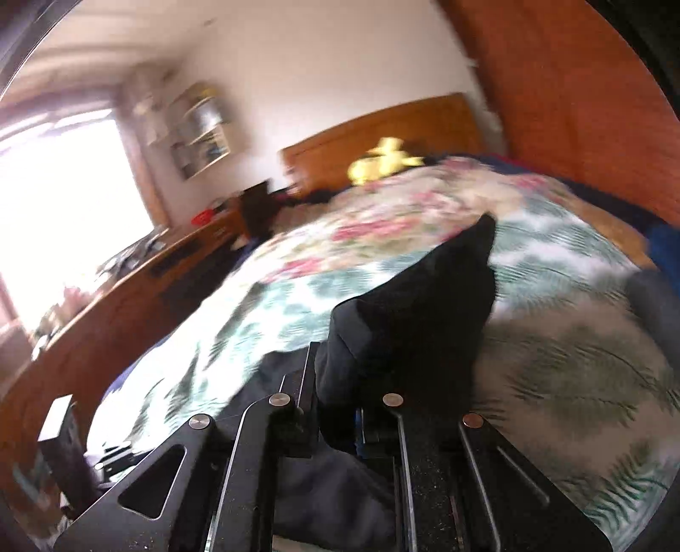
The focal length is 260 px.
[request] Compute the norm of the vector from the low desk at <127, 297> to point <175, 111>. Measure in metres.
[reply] 1.85 meters
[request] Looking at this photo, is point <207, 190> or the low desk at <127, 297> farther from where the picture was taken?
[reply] Point <207, 190>
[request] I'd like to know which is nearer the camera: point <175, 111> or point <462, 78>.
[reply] Point <462, 78>
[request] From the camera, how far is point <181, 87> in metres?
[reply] 1.68 meters
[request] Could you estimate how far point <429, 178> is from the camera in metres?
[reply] 1.28 meters
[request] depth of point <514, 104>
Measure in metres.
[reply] 0.84 meters
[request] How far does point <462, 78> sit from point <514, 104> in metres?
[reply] 0.74 meters
